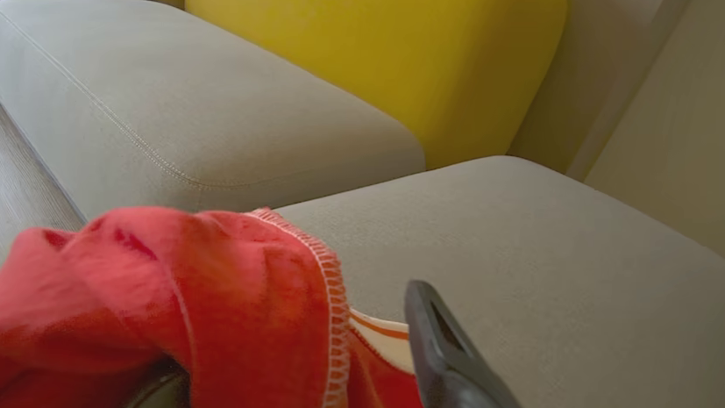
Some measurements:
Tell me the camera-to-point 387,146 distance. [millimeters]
approx. 753 mm

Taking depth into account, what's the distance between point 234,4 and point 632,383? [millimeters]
approx. 1197 mm

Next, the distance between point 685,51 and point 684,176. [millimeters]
approx. 289 mm

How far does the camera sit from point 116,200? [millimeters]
approx. 640 mm

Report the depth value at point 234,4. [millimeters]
approx. 1170 mm

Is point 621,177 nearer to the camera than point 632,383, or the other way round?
point 632,383

